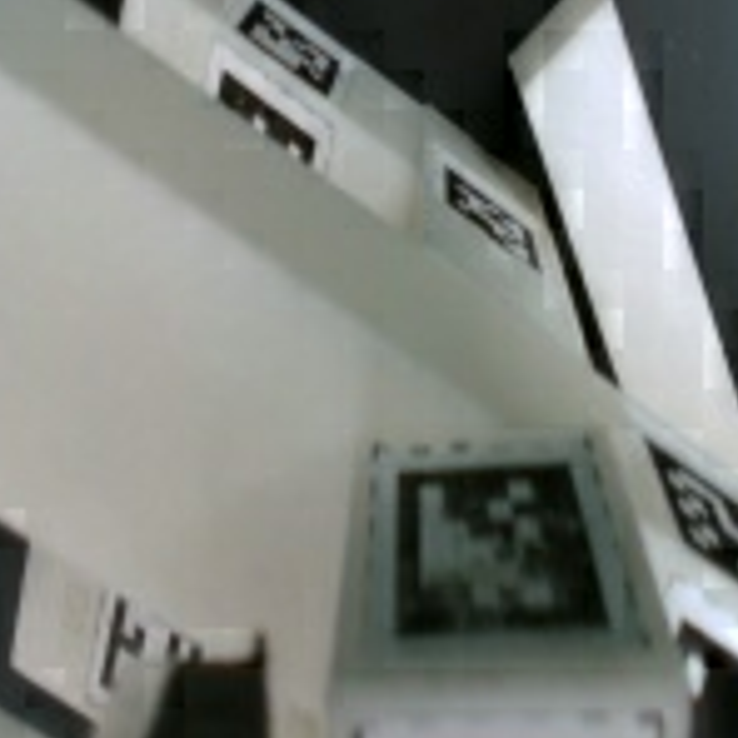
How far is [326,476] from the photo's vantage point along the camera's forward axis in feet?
0.315

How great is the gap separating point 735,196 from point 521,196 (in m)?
0.055

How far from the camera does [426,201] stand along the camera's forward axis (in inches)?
5.64

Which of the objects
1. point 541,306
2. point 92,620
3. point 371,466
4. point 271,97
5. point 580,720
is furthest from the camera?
point 92,620

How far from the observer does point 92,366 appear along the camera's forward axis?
9.5 cm

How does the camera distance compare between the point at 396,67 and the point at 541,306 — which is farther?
the point at 396,67

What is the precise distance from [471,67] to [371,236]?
0.277 feet

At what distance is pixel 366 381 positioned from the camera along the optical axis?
93 mm

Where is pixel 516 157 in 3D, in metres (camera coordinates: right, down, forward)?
(0.036, -0.029, 0.189)

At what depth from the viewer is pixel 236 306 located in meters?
0.093

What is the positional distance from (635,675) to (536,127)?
9.9 cm

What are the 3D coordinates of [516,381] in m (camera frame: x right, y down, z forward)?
(0.020, 0.001, 0.104)

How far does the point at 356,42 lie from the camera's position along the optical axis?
0.187 meters

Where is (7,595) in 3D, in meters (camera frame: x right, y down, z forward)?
(-0.097, 0.034, 0.224)

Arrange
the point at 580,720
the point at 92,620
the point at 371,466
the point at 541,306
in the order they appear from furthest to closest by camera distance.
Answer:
the point at 92,620
the point at 541,306
the point at 371,466
the point at 580,720

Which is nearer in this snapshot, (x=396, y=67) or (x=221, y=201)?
(x=221, y=201)

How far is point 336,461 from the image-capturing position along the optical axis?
9.5 centimetres

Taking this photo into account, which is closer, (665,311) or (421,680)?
(421,680)

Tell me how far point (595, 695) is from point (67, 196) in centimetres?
6.4

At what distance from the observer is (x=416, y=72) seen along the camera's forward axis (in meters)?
0.187

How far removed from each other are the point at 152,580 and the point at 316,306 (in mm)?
29

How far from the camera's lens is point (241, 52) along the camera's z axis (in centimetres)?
16.0

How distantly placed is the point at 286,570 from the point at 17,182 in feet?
0.130
